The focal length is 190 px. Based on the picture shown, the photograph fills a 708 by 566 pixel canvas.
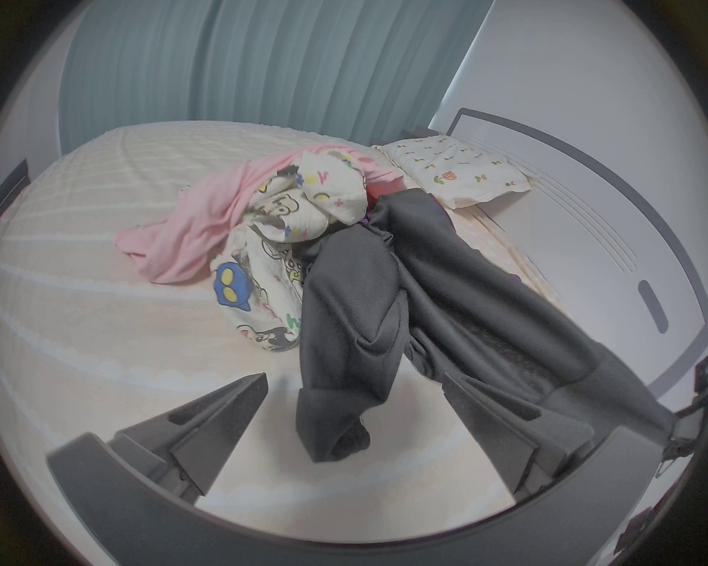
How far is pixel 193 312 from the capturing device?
131mm

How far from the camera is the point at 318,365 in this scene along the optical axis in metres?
0.12

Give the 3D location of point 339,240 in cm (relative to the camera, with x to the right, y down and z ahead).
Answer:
(-1.3, -3.9, 17.2)

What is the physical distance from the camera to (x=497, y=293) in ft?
0.43

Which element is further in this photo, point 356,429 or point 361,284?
point 361,284

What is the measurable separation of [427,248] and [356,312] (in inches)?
3.39

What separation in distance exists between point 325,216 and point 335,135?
135.7cm

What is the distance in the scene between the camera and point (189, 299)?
13.6 centimetres

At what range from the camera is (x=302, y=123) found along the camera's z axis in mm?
1008

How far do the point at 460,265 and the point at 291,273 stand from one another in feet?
0.48

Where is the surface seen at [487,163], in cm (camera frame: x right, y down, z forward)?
(49.3, -44.0, 53.9)

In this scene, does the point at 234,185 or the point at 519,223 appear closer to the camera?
the point at 234,185

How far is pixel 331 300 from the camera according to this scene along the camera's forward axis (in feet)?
0.47

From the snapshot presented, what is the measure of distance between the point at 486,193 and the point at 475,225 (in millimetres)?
116

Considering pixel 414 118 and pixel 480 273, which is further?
pixel 414 118

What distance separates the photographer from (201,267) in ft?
0.47

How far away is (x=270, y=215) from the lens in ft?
0.49

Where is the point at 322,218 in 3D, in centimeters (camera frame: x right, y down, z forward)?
(-2.8, -5.8, 16.5)

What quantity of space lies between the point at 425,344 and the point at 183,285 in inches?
9.14

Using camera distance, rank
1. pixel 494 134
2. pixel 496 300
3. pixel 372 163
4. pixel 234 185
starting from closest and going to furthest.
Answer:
pixel 496 300, pixel 234 185, pixel 372 163, pixel 494 134

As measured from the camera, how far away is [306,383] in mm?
113

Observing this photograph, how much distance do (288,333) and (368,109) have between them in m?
1.50

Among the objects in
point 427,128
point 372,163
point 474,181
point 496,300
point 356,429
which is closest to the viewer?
point 356,429
